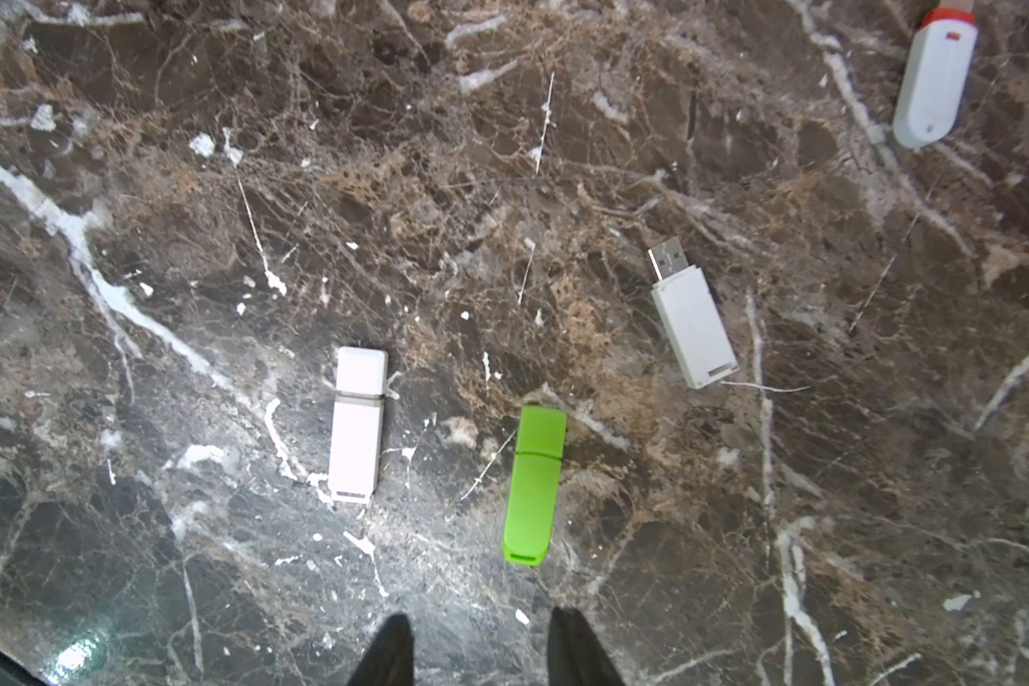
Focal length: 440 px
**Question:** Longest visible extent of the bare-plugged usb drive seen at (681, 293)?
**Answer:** 53 millimeters

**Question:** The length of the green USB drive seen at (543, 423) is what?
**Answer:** 60 millimeters

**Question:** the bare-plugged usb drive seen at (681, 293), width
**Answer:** 20 millimeters

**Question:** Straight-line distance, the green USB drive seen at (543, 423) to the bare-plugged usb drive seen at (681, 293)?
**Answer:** 70 millimeters

